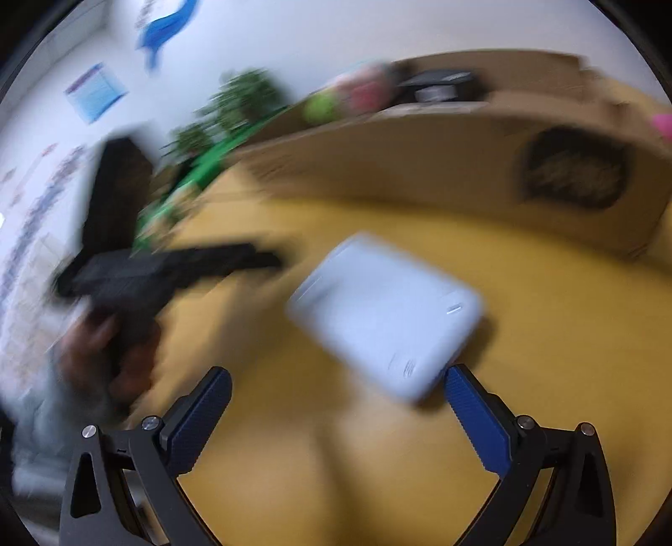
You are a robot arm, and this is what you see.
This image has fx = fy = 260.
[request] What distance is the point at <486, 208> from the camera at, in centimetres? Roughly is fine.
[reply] 14 centimetres
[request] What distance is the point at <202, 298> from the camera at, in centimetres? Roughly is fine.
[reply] 28 centimetres
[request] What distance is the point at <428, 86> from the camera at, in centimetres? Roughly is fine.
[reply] 27 centimetres
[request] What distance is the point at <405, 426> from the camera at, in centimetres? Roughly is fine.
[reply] 11 centimetres
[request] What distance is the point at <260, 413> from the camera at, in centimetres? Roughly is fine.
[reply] 16 centimetres
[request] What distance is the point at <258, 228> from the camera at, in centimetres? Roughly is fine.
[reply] 31 centimetres
